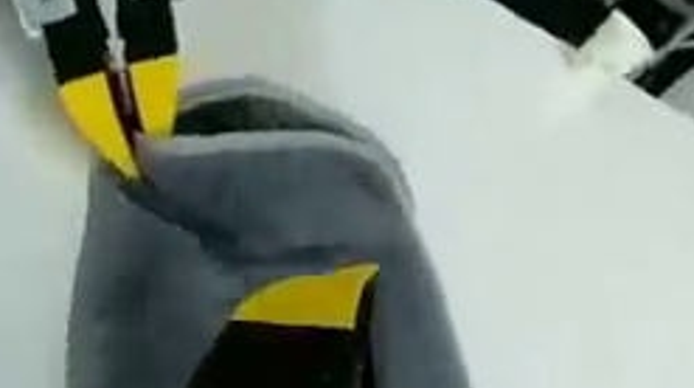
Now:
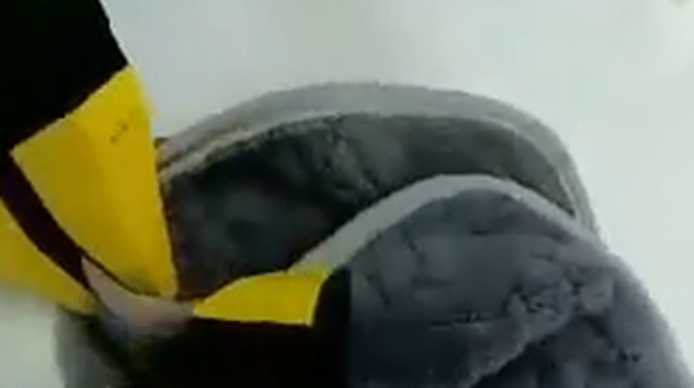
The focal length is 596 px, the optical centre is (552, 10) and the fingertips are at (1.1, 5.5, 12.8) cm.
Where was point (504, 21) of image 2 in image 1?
[407, 67]
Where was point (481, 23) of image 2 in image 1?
[384, 60]
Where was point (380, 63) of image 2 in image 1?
[291, 64]
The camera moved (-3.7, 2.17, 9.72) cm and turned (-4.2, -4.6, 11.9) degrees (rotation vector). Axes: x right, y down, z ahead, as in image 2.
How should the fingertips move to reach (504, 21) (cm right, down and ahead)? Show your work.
Same point in image 1: (407, 67)
Lens distortion: too large to triangulate
Estimated depth ~ 33.3 cm
Right of the camera = (x - centre x) * depth / focal length = (504 - 552) * 33.3 / 596 = -2.7 cm
Down from the camera = (y - centre y) * depth / focal length = (21 - 10) * 33.3 / 596 = 0.6 cm
From the fingertips = (right, down, depth) - fingertips = (-2.7, 0.6, 33.3) - (1.1, 5.5, 12.8) = (-3.8, -4.9, 20.5) cm
Between the fingers? no
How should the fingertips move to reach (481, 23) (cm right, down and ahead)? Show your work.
Same point in image 1: (384, 60)
Lens distortion: too large to triangulate
Estimated depth ~ 31.5 cm
Right of the camera = (x - centre x) * depth / focal length = (481 - 552) * 31.5 / 596 = -3.8 cm
Down from the camera = (y - centre y) * depth / focal length = (23 - 10) * 31.5 / 596 = 0.7 cm
From the fingertips = (right, down, depth) - fingertips = (-3.8, 0.7, 31.5) - (1.1, 5.5, 12.8) = (-4.9, -4.8, 18.7) cm
Between the fingers? no
